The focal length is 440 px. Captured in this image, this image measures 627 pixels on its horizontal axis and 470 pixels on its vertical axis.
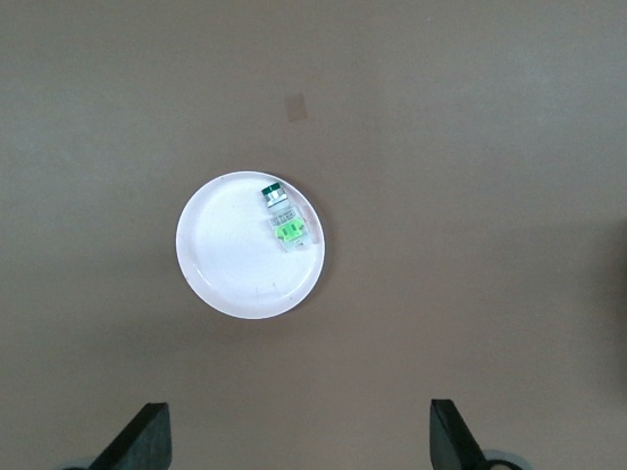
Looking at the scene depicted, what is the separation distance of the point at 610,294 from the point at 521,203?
0.162m

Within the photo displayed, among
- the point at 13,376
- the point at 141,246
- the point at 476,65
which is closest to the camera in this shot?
the point at 476,65

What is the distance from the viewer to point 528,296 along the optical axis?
538 mm

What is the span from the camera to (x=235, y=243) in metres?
0.562

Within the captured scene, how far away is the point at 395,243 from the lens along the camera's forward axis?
543 mm

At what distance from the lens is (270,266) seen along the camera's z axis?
0.562 metres

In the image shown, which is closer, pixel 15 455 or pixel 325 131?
pixel 325 131

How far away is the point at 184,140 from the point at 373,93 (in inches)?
9.28

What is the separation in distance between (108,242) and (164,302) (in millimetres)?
106

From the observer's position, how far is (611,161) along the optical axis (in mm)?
504

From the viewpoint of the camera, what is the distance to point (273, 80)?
20.75 inches

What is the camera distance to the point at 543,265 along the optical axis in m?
0.530

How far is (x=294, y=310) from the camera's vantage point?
570mm

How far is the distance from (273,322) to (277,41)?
346 mm

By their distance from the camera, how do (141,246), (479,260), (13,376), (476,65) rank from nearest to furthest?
(476,65) < (479,260) < (141,246) < (13,376)

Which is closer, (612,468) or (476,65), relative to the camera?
(476,65)

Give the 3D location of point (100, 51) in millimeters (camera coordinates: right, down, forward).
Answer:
(-257, -222, 543)

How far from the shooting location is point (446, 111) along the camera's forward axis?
1.684ft

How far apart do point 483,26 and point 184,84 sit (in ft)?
1.166

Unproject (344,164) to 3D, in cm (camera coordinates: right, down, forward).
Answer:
(3.8, -8.6, 53.4)

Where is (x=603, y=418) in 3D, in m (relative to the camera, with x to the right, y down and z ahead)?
(0.381, 0.241, 0.553)

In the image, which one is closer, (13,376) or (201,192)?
(201,192)

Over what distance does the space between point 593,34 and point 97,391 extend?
30.36 inches
